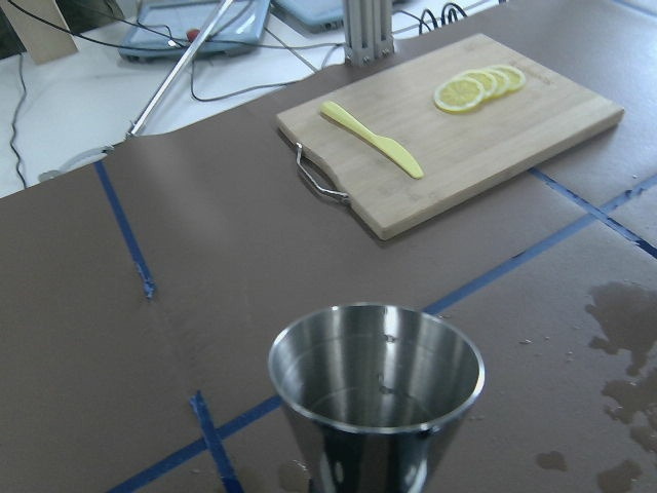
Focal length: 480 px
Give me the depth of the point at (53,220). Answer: 52.6 centimetres
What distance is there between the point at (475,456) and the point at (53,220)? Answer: 48.3 centimetres
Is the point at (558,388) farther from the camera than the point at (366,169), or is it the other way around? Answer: the point at (366,169)
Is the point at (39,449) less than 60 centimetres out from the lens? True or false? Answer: true
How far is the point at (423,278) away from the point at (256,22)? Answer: 78.5 centimetres
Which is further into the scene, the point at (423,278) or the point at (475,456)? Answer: the point at (423,278)
